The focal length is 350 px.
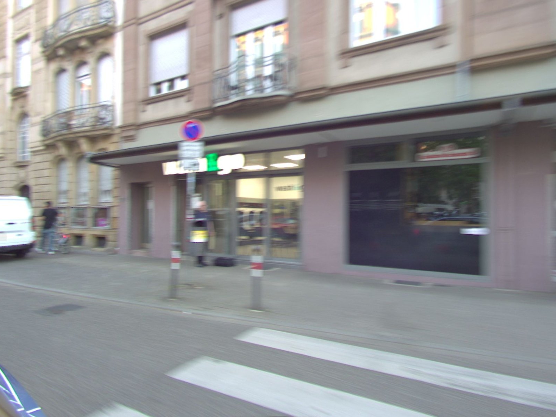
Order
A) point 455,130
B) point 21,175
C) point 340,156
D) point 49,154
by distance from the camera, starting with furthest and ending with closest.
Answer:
point 21,175
point 49,154
point 340,156
point 455,130

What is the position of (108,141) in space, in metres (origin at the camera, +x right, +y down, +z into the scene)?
(-6.06, -2.33, 12.47)

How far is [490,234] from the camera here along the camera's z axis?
639cm

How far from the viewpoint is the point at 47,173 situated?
14.6 metres

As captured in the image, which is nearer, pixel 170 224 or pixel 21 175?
pixel 170 224

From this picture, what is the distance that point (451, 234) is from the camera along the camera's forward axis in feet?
22.0

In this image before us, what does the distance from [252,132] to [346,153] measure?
2.16 metres

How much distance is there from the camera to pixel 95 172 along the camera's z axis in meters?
13.1

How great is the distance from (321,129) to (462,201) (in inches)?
304

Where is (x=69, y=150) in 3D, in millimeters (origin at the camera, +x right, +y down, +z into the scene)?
(-8162, -2196, 13643)

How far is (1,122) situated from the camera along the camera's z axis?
16.6 meters

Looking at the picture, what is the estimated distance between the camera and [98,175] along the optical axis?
43.5ft

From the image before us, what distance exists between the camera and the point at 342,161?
779cm

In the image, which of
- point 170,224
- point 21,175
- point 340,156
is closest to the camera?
point 340,156

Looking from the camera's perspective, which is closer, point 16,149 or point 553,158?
point 553,158

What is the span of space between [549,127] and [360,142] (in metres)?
3.31

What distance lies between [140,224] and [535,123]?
1117 centimetres

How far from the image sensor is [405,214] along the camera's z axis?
23.4ft

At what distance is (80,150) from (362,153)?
34.8ft

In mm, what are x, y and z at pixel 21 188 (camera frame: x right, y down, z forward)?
(-11998, -927, 16303)

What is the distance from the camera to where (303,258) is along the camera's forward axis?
9.25 metres

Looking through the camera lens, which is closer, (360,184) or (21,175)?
(360,184)

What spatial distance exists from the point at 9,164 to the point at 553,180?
2032 centimetres
